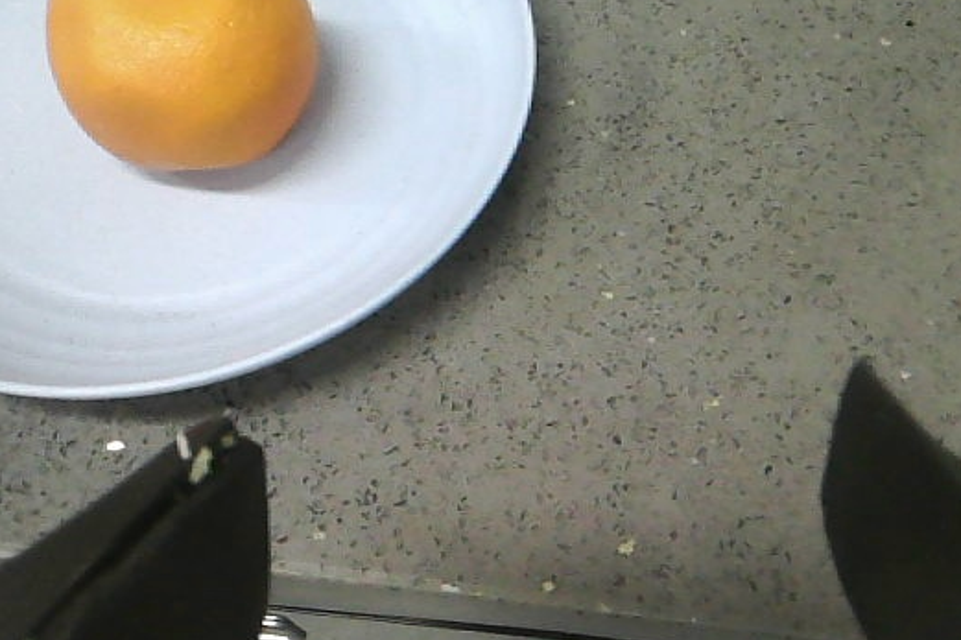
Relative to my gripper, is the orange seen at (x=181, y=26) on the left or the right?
left
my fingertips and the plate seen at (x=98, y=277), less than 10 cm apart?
no
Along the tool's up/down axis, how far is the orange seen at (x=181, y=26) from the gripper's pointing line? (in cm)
up 3.6 cm
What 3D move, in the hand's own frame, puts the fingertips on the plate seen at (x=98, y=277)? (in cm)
left 12.6 cm, down 3.5 cm and forward 14.3 cm
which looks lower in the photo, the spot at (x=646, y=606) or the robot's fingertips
the spot at (x=646, y=606)
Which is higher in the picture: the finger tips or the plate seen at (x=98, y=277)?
the plate seen at (x=98, y=277)
